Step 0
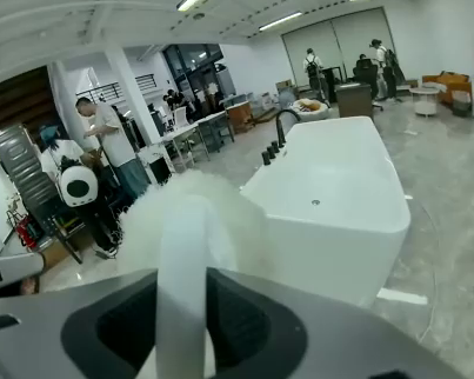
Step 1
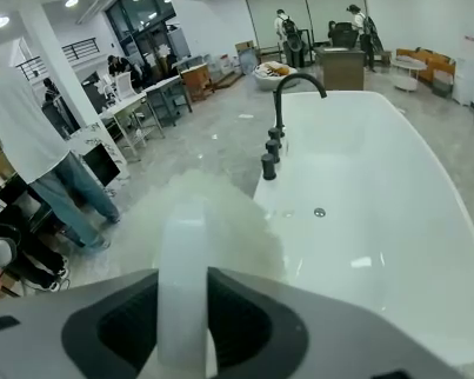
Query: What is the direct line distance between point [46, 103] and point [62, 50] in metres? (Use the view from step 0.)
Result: 1.17 m
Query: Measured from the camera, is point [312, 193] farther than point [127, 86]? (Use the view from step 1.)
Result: No
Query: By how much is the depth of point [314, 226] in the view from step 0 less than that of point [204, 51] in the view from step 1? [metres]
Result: 4.27 m
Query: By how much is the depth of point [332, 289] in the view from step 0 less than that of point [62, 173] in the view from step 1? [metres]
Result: 0.14 m
